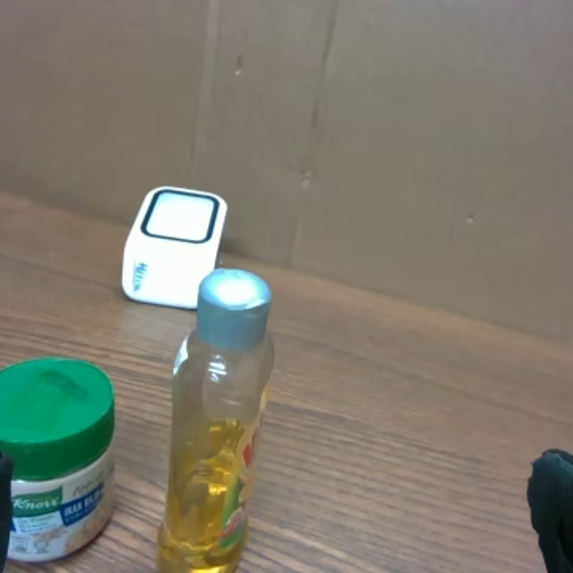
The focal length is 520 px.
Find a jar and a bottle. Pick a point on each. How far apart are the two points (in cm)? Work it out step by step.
Jar: pixel (42, 408), depth ≈ 24.6 cm
Bottle: pixel (226, 355), depth ≈ 21.7 cm
Gap in the image plane ≈ 9.6 cm
Depth gap = 24.6 − 21.7 = 2.9 cm
Total distance = √(gap in the image plane² + depth gap²) = √(9.6² + 2.9²) = 10.0 cm
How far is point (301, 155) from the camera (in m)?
0.608
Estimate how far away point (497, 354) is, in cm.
54.0
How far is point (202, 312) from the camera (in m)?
0.215
